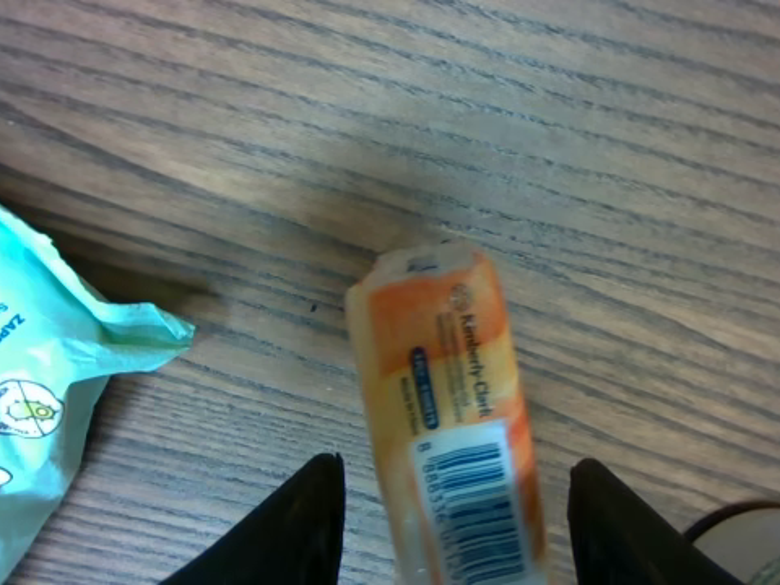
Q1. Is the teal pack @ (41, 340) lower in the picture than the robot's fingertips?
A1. No.

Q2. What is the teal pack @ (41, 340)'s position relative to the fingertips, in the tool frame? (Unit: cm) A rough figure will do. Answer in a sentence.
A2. Reaching the teal pack @ (41, 340) means the fingers travel 7 cm left, 2 cm up and 1 cm forward.

